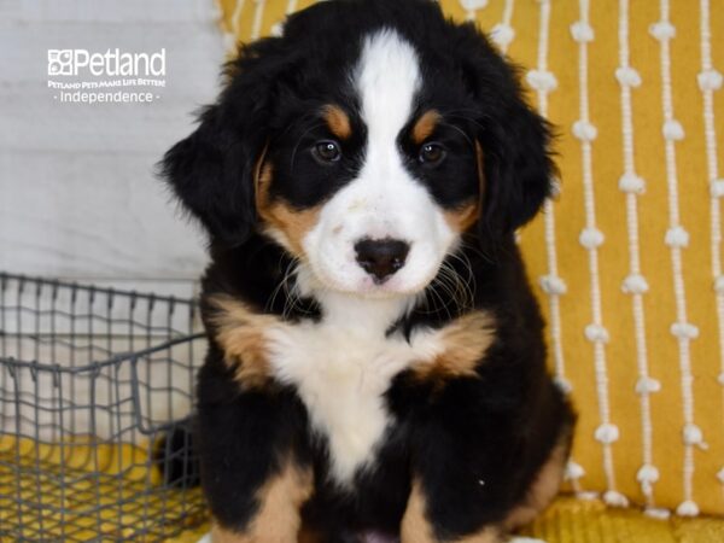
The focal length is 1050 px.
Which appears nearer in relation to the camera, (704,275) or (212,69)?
(704,275)

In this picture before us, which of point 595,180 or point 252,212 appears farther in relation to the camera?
point 595,180

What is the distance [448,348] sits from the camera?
1864 millimetres

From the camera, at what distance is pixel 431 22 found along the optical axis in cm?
184

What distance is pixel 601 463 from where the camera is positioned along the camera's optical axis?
2.46 meters

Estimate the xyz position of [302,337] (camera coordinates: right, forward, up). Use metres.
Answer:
(-0.11, 1.88, -0.12)

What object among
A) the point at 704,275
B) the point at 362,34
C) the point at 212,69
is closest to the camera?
the point at 362,34

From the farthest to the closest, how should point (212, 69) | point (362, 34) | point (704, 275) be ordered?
point (212, 69) > point (704, 275) > point (362, 34)

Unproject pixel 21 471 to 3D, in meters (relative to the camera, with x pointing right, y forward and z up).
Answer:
(-0.72, 2.21, -0.42)

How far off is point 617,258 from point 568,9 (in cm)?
59

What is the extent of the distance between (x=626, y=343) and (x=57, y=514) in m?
1.34

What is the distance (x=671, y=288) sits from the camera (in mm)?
2371

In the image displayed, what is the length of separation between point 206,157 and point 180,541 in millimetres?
930

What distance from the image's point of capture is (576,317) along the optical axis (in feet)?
8.00

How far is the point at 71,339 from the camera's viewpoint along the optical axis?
9.50ft

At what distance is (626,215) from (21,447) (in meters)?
1.63

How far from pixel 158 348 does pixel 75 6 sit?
111 centimetres

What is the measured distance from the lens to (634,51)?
238 cm

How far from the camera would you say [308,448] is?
1.99m

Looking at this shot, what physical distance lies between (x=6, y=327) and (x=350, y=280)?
1606 millimetres

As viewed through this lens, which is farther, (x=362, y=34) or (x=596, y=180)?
(x=596, y=180)

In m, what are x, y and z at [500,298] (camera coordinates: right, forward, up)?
(0.25, 1.93, -0.05)

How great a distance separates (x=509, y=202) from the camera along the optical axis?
1820 millimetres
